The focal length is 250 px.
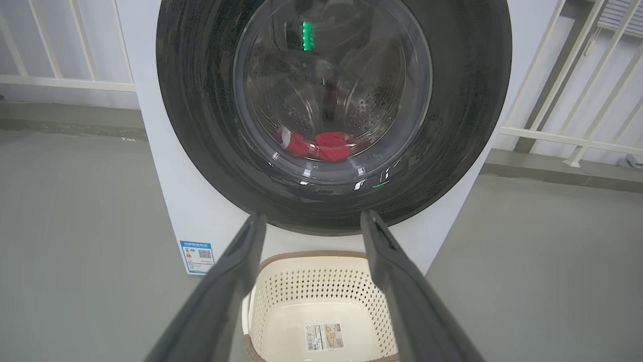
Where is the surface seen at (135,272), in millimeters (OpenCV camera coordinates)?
(-418, 223, 555)

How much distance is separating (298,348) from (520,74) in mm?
599

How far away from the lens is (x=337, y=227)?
43.1 centimetres

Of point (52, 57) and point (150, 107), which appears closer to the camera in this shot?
point (150, 107)

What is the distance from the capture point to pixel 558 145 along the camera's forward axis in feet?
4.066

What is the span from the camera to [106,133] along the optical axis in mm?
1083

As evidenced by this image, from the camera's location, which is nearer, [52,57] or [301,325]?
[301,325]

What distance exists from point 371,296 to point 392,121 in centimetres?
36.6

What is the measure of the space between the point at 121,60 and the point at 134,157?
1.372ft

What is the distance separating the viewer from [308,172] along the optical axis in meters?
0.448

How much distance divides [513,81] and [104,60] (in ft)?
4.612

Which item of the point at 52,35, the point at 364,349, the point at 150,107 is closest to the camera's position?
the point at 150,107

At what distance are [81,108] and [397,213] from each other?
1550 millimetres

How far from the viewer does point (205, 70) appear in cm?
33.0

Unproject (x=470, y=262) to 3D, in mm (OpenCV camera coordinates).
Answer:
(434, 249, 693)

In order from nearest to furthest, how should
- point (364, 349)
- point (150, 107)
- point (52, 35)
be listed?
point (150, 107)
point (364, 349)
point (52, 35)

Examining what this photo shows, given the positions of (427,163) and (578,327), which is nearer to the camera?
(427,163)

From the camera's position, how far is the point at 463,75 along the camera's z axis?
323 millimetres

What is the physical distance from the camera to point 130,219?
2.278 feet

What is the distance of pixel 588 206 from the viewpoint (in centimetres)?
102.2

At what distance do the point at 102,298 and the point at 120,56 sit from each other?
3.218 feet

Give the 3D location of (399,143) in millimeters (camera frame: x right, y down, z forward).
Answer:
(136, -54, 414)

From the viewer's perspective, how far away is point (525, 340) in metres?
0.510
